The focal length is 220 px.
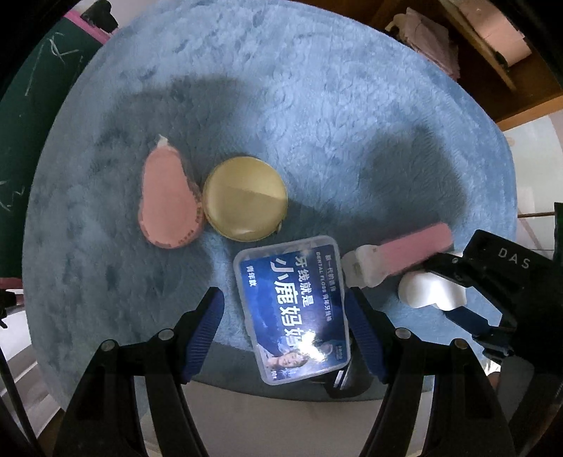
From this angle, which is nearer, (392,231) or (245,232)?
(245,232)

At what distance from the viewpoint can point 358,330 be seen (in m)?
0.088

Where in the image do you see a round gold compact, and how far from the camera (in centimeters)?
(245, 199), 12.1 centimeters

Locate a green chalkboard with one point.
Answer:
(35,116)

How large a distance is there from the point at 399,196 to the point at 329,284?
9.6 centimetres

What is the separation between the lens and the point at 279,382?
10.8cm

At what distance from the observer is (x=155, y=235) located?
11.9 centimetres

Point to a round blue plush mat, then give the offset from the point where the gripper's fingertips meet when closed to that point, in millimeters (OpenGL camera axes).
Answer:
(317, 105), offset (27, 133, -12)

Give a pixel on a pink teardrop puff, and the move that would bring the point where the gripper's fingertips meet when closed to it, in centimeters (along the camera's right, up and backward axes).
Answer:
(169, 200), offset (-6.8, 5.6, 1.2)

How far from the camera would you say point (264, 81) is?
0.137 metres

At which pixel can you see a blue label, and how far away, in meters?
(296, 313), 0.109 meters

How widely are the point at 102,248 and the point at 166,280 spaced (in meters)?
0.063

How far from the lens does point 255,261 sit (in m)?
0.107

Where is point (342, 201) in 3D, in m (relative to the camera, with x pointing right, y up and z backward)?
(0.042, 0.023, -0.144)

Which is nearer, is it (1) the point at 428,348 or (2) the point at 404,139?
(1) the point at 428,348

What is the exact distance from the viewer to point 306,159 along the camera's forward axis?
0.141 metres

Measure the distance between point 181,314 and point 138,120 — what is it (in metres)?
0.153

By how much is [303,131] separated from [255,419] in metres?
0.201

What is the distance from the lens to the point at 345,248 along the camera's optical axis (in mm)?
145

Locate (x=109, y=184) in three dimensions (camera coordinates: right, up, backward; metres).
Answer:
(-0.132, 0.038, -0.123)

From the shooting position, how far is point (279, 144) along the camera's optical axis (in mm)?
139

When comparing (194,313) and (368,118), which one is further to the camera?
(368,118)
